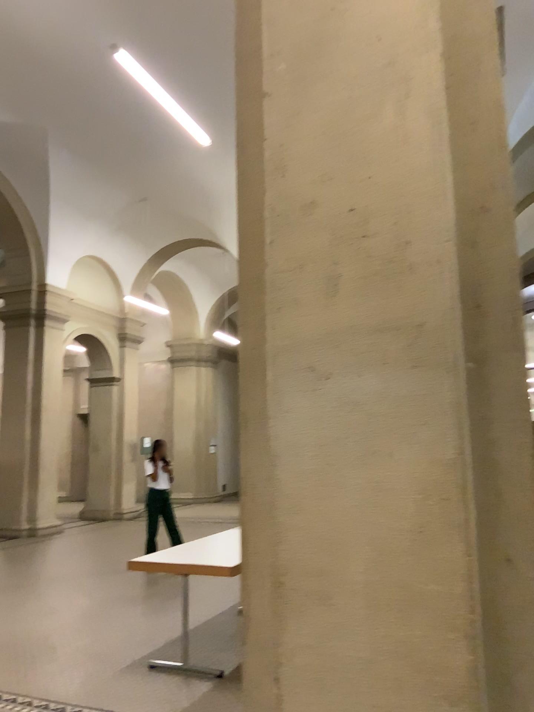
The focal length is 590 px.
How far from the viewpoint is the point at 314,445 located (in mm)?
1707

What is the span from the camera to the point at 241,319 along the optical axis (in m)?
2.07

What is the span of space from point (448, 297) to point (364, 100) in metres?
0.67

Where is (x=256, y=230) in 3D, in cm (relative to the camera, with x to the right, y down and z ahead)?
(-4, -41, 200)

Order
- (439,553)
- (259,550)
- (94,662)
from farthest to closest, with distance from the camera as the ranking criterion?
1. (94,662)
2. (259,550)
3. (439,553)

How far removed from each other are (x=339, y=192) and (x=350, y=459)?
793 mm

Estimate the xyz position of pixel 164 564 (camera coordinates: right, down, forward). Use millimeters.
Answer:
(-698, 1413, 3986)

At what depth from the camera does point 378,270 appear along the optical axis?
171cm

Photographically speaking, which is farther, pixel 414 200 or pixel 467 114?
pixel 467 114

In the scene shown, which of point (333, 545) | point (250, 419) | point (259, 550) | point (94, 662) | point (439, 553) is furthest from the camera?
point (94, 662)

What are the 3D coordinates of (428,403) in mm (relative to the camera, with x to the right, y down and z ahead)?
(434, 134, 1610)

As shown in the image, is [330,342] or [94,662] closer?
[330,342]

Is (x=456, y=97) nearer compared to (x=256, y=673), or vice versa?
(x=256, y=673)

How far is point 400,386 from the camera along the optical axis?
5.39 ft

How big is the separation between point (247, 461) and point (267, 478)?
20 cm

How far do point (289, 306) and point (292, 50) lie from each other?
849 mm

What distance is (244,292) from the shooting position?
6.75 feet

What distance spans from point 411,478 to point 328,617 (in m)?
0.44

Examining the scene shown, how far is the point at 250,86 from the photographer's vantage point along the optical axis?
2146mm

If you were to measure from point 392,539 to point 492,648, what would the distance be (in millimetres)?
428

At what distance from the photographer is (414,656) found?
153cm

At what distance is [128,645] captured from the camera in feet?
14.5

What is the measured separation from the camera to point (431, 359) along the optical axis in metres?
1.62
